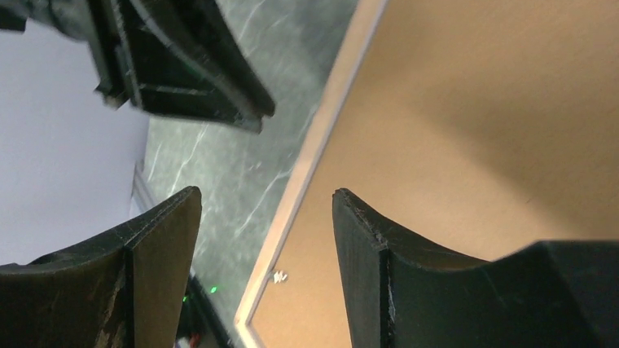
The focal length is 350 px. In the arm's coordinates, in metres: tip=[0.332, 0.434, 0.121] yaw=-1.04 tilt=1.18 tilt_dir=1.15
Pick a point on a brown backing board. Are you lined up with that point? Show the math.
Brown backing board: pixel (473, 143)
Where the gripper would land if lowered vertically: (401, 181)
Gap right in the picture ≈ 0.040 m
Gap up in the picture ≈ 0.022 m
Picture right, in the arm's axes = (cos(yaw), sin(yaw)) = (cos(-1.04), sin(-1.04)) = (0.506, -0.862)
Picture up, in the arm's axes = (-sin(yaw), cos(yaw)) = (0.862, 0.506)
Move = gap right × picture right + gap up × picture up = 0.040 × (0.506, -0.862) + 0.022 × (0.862, 0.506) = (0.039, -0.023) m
Goal = tip + move = (0.332, 0.434) + (0.039, -0.023) = (0.371, 0.411) m
Distance to move = √(0.039² + (-0.023)²) = 0.045 m
Lined up (within 0.02 m)? 0.045 ≥ 0.02, so no
